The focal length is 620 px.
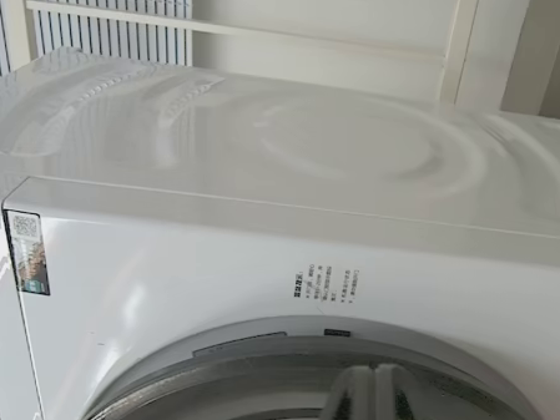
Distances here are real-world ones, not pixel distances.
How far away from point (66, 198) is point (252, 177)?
14.1 cm

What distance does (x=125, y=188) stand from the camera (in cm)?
48.1

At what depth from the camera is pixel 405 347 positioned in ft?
1.382

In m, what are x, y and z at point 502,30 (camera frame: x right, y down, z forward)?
(0.429, -0.347, 1.189)

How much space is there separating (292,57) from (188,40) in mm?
199

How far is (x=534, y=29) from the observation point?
115.4cm

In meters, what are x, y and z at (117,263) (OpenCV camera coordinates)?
(-0.116, 0.040, 0.455)

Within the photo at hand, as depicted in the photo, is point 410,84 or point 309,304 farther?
point 410,84

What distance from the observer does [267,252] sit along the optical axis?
0.436m

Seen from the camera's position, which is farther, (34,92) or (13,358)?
(34,92)

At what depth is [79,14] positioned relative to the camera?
124.1 cm

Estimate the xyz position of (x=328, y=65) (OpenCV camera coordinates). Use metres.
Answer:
(0.097, -0.282, 1.245)

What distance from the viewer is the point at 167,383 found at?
0.449 meters

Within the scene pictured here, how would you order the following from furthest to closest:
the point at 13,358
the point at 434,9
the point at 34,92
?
the point at 434,9, the point at 34,92, the point at 13,358

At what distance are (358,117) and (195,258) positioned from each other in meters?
0.299

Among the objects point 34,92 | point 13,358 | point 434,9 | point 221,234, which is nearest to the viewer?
point 221,234

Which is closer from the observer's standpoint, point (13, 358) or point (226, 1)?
point (13, 358)

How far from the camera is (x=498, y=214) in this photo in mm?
474

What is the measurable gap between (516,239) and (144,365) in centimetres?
30.2

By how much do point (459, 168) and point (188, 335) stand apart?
0.932ft

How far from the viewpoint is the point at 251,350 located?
1.428 ft

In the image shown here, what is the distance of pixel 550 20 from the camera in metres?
1.131

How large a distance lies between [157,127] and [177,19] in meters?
0.692
